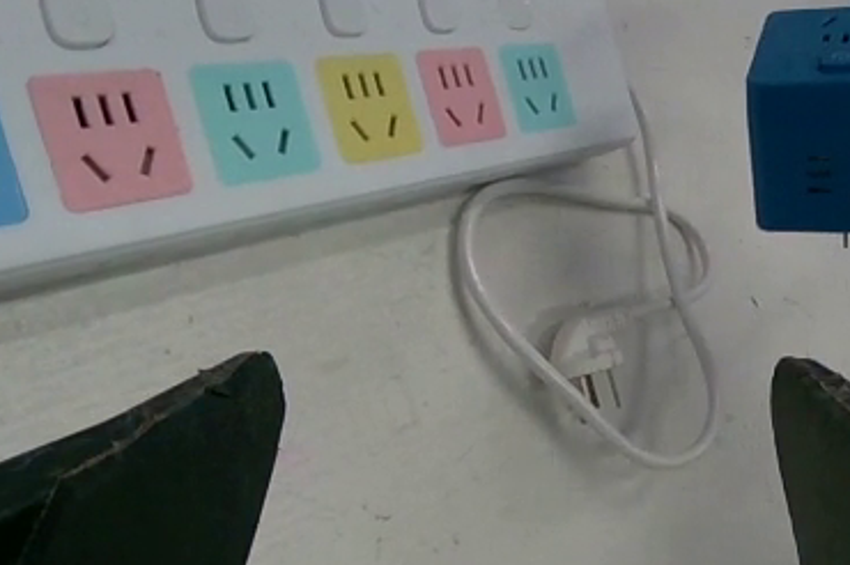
To be level with the power strip at pixel column 228, row 141, the gripper must still advance 10 cm.
To be in line with the power strip at pixel column 228, row 141, the fingertips should slide 9 cm to the left.
